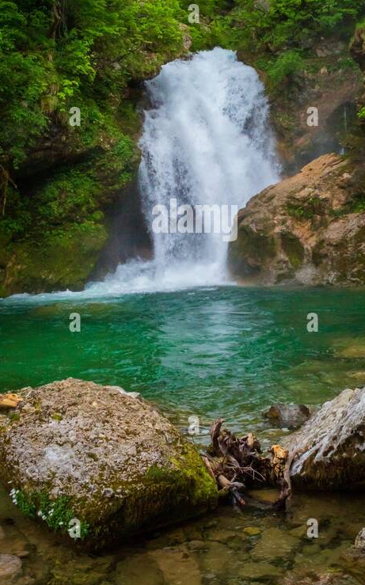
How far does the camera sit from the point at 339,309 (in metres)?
12.7

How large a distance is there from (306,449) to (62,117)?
43.8 ft

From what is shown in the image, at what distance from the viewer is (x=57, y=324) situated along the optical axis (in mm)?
11962

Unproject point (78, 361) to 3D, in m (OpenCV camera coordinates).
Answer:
(-1.67, 1.09, 9.01)

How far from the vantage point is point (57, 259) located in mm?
16463

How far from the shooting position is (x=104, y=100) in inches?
720

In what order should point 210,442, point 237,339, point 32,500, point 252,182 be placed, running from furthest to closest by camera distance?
point 252,182 → point 237,339 → point 210,442 → point 32,500

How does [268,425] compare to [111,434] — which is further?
[268,425]

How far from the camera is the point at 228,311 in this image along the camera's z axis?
13.2 metres

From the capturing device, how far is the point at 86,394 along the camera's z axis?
4.74 m

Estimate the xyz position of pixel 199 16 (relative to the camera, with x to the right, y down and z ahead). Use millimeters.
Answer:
(826, -13790, 26409)

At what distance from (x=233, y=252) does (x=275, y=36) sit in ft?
32.6

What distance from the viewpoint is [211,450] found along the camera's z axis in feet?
16.3

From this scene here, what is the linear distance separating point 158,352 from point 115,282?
9.00 meters

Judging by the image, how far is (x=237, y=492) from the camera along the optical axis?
4.41 m

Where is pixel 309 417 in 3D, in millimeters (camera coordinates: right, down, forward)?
(1356, 1319, 5927)

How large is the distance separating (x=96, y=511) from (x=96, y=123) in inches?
588

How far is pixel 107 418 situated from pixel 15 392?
10.3 feet

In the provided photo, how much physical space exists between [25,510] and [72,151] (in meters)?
13.7

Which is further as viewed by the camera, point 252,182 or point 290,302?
point 252,182

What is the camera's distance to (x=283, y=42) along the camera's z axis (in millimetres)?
21667

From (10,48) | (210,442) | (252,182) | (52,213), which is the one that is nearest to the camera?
(210,442)

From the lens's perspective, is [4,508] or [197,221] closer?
[4,508]
